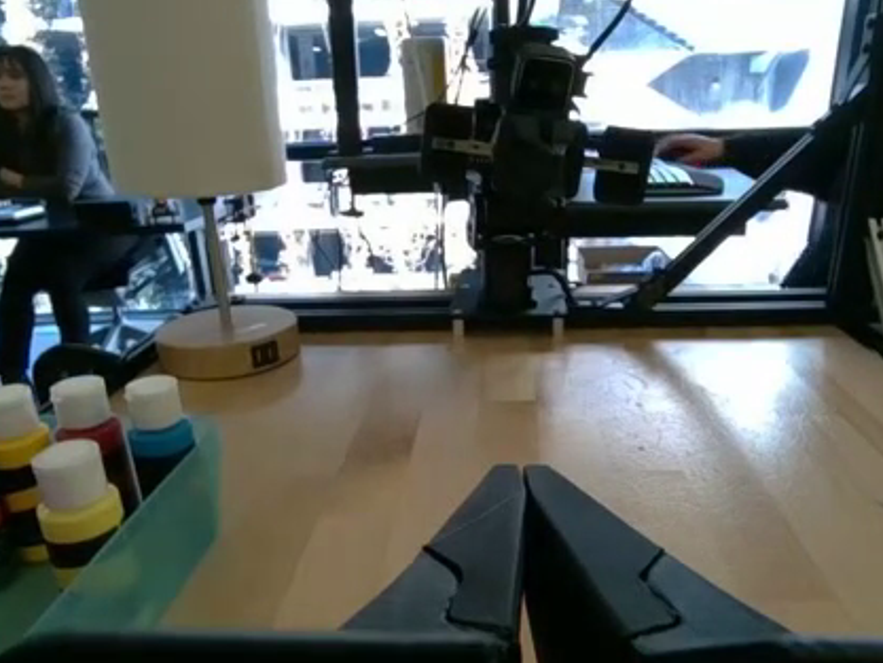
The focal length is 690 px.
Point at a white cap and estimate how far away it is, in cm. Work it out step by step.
Pixel: (68, 464)
Edge pixels: (63, 444), (76, 508)
Size in pixels = √((76 - 63)² + (508 - 444)²) = 65 px
Real size ≈ 2.9 cm
Depth = focal length × real size / size in pixels = 690 × 2.9 / 65 = 30.8 cm
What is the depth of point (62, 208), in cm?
211.2
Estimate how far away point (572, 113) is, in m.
0.614
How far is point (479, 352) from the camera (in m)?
0.694
